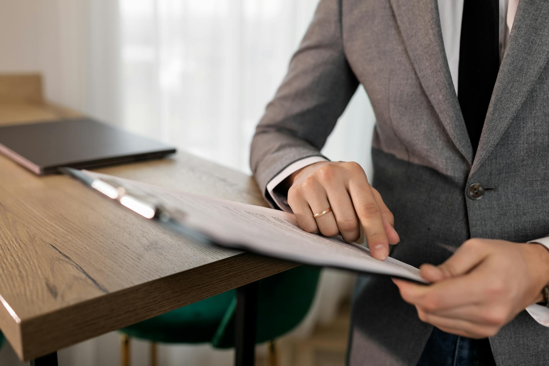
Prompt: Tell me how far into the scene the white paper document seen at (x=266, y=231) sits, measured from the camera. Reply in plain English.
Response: The white paper document seen at (x=266, y=231) has a depth from the camera of 496 millimeters.

